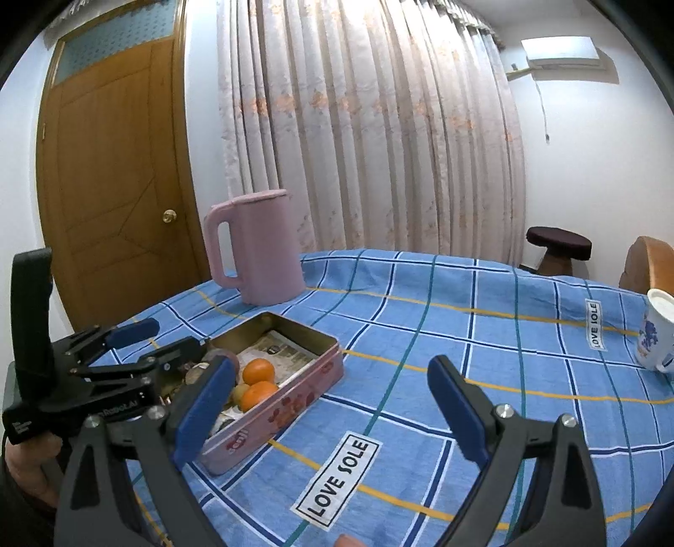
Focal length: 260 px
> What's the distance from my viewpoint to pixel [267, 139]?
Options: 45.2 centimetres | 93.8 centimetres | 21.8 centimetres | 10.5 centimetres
93.8 centimetres
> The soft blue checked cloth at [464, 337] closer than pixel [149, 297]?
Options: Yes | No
Yes
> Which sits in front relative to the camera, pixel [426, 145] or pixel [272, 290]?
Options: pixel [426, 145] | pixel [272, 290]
pixel [272, 290]
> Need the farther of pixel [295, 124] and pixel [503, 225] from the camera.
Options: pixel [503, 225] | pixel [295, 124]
pixel [503, 225]
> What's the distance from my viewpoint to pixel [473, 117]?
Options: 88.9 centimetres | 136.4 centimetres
136.4 centimetres
